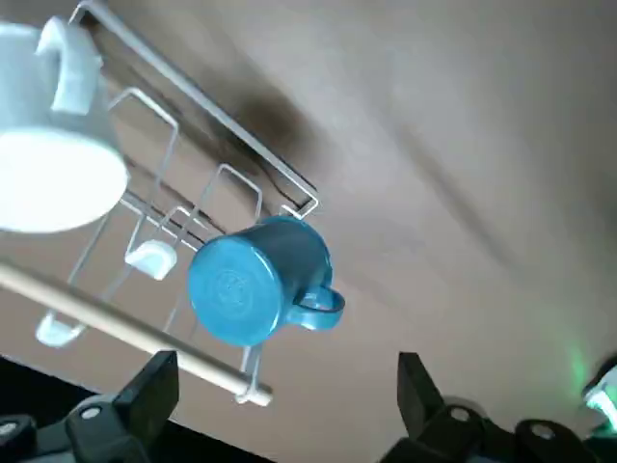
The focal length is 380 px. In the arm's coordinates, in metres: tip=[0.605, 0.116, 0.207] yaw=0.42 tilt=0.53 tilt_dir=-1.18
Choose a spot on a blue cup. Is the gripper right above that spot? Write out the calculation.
Blue cup: pixel (258, 280)
Where the gripper would land: (307, 148)
Offset right in the image ≈ -0.021 m
Offset up in the image ≈ -0.005 m
Image right, in the arm's axes = (cos(yaw), sin(yaw)) = (cos(0.42), sin(0.42)) = (0.913, 0.408)
Image up, in the arm's axes = (-sin(yaw), cos(yaw)) = (-0.408, 0.913)
Move = offset right * image right + offset up * image up = -0.021 * (0.913, 0.408) + (-0.005) * (-0.408, 0.913) = (-0.017, -0.013) m
Target = tip + move = (0.605, 0.116) + (-0.017, -0.013) = (0.588, 0.103) m
Length of the move = sqrt((-0.017)^2 + (-0.013)^2) = 0.021 m
Lined up (within 0.02 m)? 0.021 >= 0.02, so no
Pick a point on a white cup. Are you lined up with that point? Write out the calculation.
White cup: pixel (52, 164)
Where the gripper would land: (307, 148)
Offset right in the image ≈ -0.099 m
Offset up in the image ≈ 0.066 m (measured parallel to the ground, though from here the point appears below the landing spot)
Image right, in the arm's axes = (cos(yaw), sin(yaw)) = (cos(0.42), sin(0.42)) = (0.913, 0.408)
Image up, in the arm's axes = (-sin(yaw), cos(yaw)) = (-0.408, 0.913)
Move = offset right * image right + offset up * image up = -0.099 * (0.913, 0.408) + 0.066 * (-0.408, 0.913) = (-0.117, 0.020) m
Target = tip + move = (0.605, 0.116) + (-0.117, 0.020) = (0.488, 0.136) m
Length of the move = sqrt((-0.117)^2 + 0.020^2) = 0.119 m
Lined up (within 0.02 m)? 0.119 >= 0.02, so no
